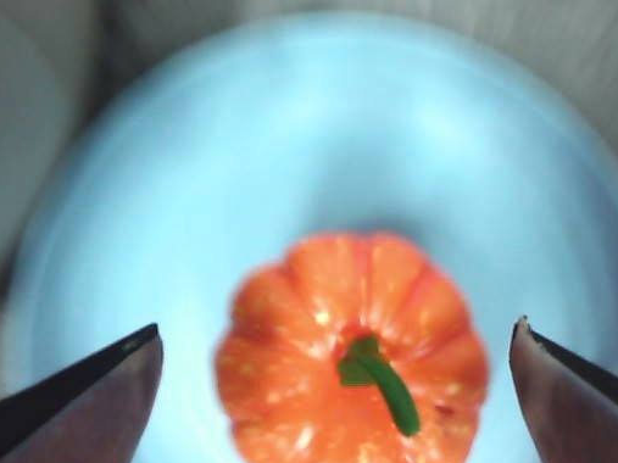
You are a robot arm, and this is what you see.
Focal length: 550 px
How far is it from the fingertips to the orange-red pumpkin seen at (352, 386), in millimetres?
15 millimetres, roughly.
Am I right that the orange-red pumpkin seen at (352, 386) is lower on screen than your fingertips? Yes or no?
Yes.
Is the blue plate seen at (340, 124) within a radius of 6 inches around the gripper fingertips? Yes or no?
yes
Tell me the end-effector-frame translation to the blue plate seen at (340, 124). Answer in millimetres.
Go 1 millimetre to the right, 36 millimetres up and 87 millimetres forward.
